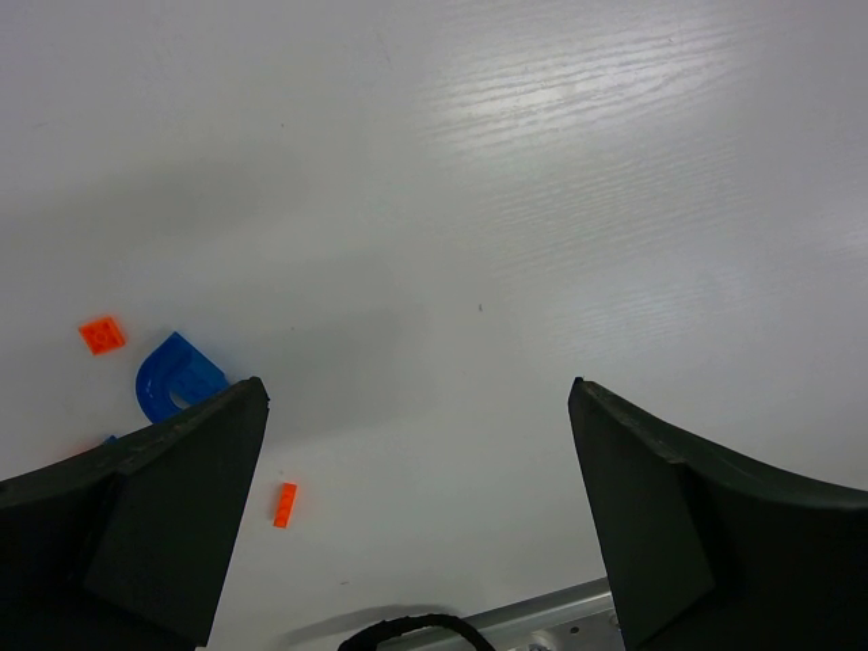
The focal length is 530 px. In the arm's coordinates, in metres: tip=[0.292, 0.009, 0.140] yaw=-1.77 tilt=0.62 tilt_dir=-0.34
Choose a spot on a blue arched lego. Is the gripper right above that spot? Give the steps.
Blue arched lego: pixel (176, 369)
Spot straight below the gripper: (399, 297)
Gap right in the picture: about -0.112 m
Gap up in the picture: about -0.031 m
Picture right, in the arm's axes = (cos(yaw), sin(yaw)) = (cos(-1.77), sin(-1.77)) = (-0.198, -0.980)
Picture up, in the arm's axes = (-sin(yaw), cos(yaw)) = (0.980, -0.198)
Move = gap right * picture right + gap up * picture up = -0.112 * (-0.198, -0.980) + (-0.031) * (0.980, -0.198) = (-0.008, 0.116) m
New position = tip + move = (0.292, 0.009) + (-0.008, 0.116) = (0.284, 0.125) m
Distance to move = sqrt((-0.008)^2 + 0.116^2) = 0.116 m
Lined up (within 0.02 m)? 0.116 >= 0.02, so no
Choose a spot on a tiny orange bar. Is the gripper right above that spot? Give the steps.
Tiny orange bar: pixel (288, 494)
Spot straight below the gripper: (399, 297)
Gap right in the picture: about -0.066 m
Gap up in the picture: about -0.112 m
Picture right, in the arm's axes = (cos(yaw), sin(yaw)) = (cos(-1.77), sin(-1.77)) = (-0.198, -0.980)
Picture up, in the arm's axes = (-sin(yaw), cos(yaw)) = (0.980, -0.198)
Move = gap right * picture right + gap up * picture up = -0.066 * (-0.198, -0.980) + (-0.112) * (0.980, -0.198) = (-0.097, 0.087) m
New position = tip + move = (0.292, 0.009) + (-0.097, 0.087) = (0.195, 0.096) m
Distance to move = sqrt((-0.097)^2 + 0.087^2) = 0.130 m
Lined up (within 0.02 m)? 0.130 >= 0.02, so no
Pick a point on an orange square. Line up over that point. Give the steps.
Orange square: pixel (103, 335)
Spot straight below the gripper: (399, 297)
Gap right in the picture: about -0.149 m
Gap up in the picture: about -0.014 m
Picture right, in the arm's axes = (cos(yaw), sin(yaw)) = (cos(-1.77), sin(-1.77)) = (-0.198, -0.980)
Picture up, in the arm's axes = (-sin(yaw), cos(yaw)) = (0.980, -0.198)
Move = gap right * picture right + gap up * picture up = -0.149 * (-0.198, -0.980) + (-0.014) * (0.980, -0.198) = (0.016, 0.149) m
New position = tip + move = (0.292, 0.009) + (0.016, 0.149) = (0.308, 0.158) m
Distance to move = sqrt(0.016^2 + 0.149^2) = 0.150 m
Lined up to begin with (within 0.02 m)? 0.150 >= 0.02, so no
